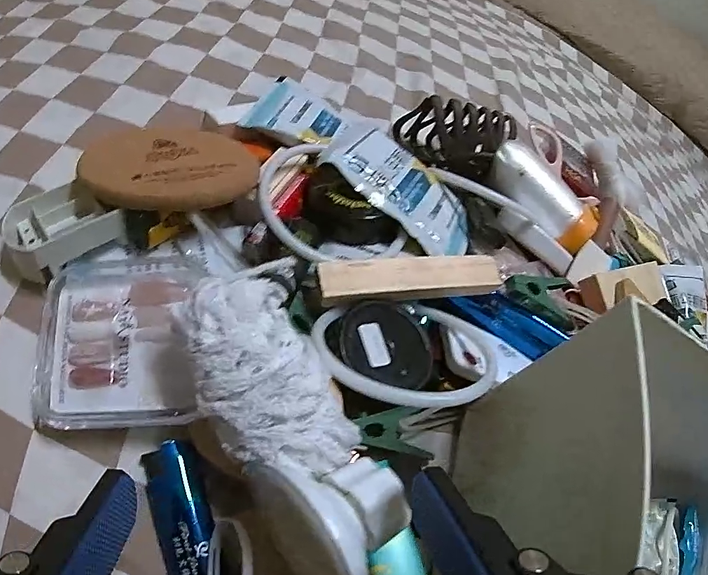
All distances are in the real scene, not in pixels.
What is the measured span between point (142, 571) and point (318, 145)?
0.729 feet

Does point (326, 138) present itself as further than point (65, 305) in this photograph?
Yes

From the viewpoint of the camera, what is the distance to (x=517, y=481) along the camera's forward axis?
137 mm

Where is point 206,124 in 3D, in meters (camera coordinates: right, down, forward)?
(-0.084, -0.102, 0.237)

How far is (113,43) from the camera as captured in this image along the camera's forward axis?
26.8cm

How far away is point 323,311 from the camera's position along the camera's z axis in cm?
18.5

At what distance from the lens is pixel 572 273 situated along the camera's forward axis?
0.263 meters

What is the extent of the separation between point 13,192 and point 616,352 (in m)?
0.278

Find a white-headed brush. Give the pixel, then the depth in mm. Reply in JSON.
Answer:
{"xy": [276, 413], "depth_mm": 122}

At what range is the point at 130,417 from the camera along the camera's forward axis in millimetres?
135

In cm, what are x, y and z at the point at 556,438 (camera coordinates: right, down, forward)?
(7.1, 4.7, 12.8)

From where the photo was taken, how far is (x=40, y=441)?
126 millimetres

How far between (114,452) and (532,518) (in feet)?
0.513

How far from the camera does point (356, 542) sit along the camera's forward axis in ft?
0.327

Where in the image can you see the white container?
(648, 413)

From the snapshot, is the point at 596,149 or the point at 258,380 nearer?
the point at 258,380

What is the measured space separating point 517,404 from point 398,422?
0.053m

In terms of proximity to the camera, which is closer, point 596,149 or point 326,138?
point 326,138

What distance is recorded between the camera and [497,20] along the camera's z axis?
58.4cm
